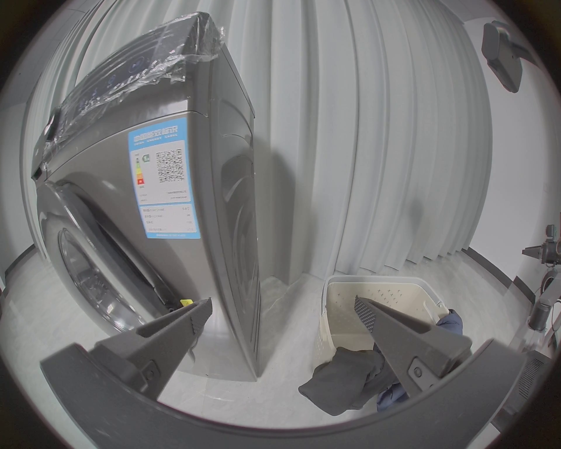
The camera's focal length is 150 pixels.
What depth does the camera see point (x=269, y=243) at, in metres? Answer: It's roughly 0.773 metres from the lens.
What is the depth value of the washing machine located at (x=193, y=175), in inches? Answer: Roughly 4.5 inches from the viewpoint.
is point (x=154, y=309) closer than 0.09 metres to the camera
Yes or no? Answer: No
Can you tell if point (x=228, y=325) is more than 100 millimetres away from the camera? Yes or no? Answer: Yes
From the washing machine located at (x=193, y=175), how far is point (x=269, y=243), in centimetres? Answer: Roughly 67.5 centimetres.
